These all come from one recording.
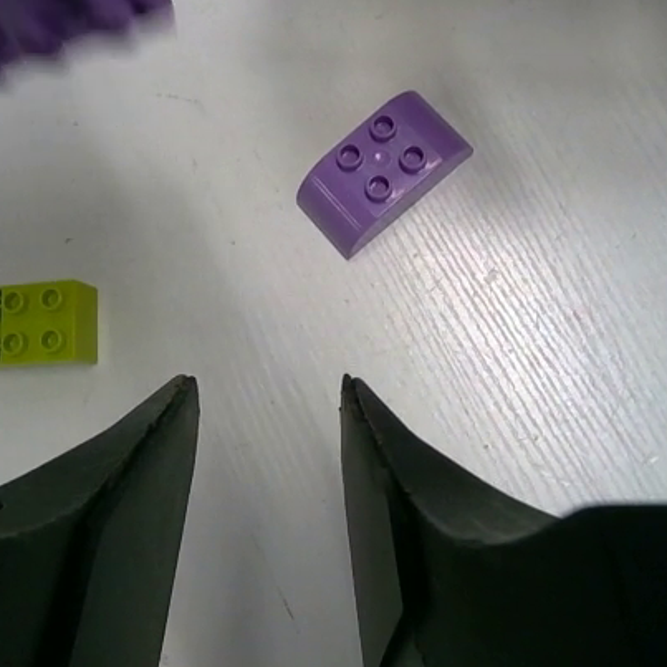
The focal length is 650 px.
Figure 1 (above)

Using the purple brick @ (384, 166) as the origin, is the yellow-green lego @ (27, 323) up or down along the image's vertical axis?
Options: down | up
down

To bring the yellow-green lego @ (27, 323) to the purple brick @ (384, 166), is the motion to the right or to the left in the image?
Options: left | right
right

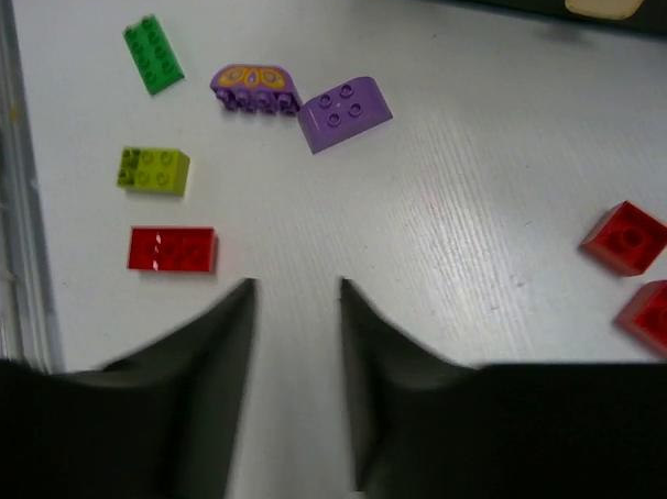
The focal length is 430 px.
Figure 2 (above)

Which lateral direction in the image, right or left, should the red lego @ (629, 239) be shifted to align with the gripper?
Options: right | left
left

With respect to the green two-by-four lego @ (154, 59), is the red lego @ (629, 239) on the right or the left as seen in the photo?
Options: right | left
right

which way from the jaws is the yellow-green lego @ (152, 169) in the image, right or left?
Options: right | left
left

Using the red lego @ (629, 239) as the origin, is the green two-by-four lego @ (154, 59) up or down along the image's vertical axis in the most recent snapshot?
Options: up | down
up

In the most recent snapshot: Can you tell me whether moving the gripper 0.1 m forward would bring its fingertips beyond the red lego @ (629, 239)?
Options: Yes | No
Yes

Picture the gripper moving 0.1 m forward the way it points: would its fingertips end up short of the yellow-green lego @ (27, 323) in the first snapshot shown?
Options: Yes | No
No

